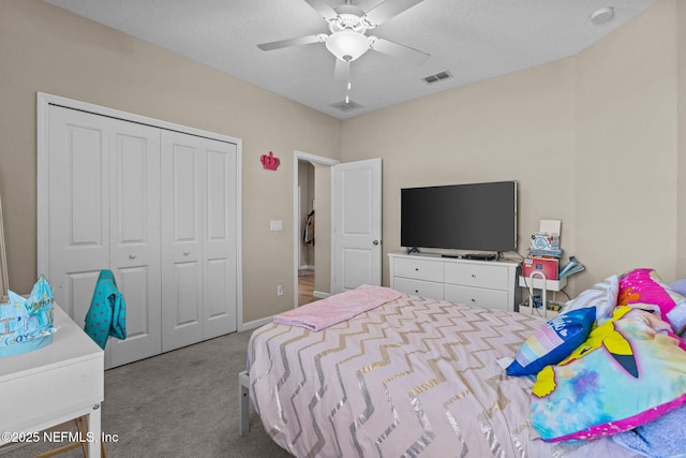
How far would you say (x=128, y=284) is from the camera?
275 cm

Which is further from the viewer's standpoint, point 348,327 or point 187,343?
point 187,343

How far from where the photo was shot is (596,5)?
230 centimetres

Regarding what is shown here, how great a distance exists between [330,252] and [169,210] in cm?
245

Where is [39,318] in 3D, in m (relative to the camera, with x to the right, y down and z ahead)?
(-1.09, 0.32, 1.18)

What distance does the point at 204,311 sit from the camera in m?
3.27

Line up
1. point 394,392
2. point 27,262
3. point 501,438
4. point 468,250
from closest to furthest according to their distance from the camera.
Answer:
point 501,438 < point 394,392 < point 27,262 < point 468,250

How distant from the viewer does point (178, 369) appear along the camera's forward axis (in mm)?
2662

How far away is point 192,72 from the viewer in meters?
3.13

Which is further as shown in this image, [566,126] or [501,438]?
[566,126]

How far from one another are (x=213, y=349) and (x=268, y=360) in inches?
68.4

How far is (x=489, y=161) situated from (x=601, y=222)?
47.1 inches

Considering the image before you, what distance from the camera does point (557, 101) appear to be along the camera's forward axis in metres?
3.10

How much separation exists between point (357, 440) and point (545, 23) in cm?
306

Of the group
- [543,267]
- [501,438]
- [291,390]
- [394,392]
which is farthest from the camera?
[543,267]

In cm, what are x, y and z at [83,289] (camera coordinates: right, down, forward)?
(-199, 46, 252)

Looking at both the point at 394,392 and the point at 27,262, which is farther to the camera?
the point at 27,262

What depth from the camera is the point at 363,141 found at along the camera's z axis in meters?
4.59

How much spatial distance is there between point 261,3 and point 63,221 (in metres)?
2.12

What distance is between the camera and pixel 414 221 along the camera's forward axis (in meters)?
3.93

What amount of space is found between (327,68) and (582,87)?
232 cm

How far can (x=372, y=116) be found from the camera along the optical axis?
14.7ft

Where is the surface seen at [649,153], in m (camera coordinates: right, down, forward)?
(2.19, -0.54, 2.35)
